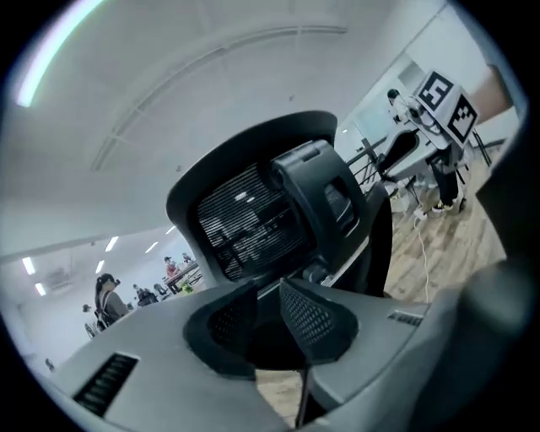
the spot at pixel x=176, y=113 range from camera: 1.58 m
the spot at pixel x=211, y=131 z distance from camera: 2.39 m
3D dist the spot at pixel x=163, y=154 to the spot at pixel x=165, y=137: 0.41 m
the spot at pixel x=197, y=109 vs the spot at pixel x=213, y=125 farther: the spot at pixel x=213, y=125
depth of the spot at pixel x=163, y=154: 2.03 m
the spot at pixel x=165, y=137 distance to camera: 1.79 m
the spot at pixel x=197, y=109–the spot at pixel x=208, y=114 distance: 0.28 m
